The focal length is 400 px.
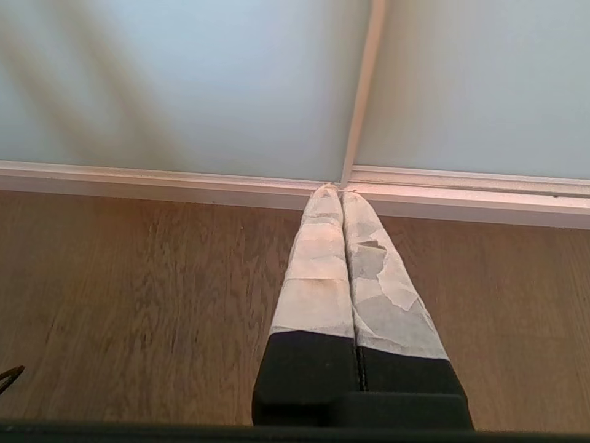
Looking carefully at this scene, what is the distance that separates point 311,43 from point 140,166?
42.5 centimetres

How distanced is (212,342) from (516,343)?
55.6 centimetres

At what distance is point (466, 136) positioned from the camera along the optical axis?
588 mm

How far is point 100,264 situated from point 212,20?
0.524 metres

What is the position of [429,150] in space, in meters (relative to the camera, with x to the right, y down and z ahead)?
(0.214, -0.113, 0.624)

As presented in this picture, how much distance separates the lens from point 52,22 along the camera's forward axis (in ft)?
1.539

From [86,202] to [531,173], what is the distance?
85.0 cm

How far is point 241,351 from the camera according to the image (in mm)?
698

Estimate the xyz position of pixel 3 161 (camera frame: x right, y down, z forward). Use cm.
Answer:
(-55.9, -11.5, 76.2)

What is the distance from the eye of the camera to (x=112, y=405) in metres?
0.659

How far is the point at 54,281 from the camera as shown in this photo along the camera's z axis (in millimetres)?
751

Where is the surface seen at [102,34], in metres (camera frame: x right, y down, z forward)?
(-0.233, -0.227, 0.481)

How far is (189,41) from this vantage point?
1.580 ft

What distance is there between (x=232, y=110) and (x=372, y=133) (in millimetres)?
211

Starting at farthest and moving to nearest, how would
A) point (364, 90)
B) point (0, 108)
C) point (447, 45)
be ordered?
point (0, 108)
point (364, 90)
point (447, 45)

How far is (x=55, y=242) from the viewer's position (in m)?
0.785

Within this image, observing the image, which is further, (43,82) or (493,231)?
(493,231)

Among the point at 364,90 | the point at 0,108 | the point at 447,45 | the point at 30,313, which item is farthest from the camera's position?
the point at 30,313

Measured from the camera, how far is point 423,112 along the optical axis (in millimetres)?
547

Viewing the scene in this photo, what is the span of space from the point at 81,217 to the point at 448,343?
0.757m

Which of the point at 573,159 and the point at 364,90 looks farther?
the point at 573,159

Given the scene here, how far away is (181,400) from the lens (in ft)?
2.179
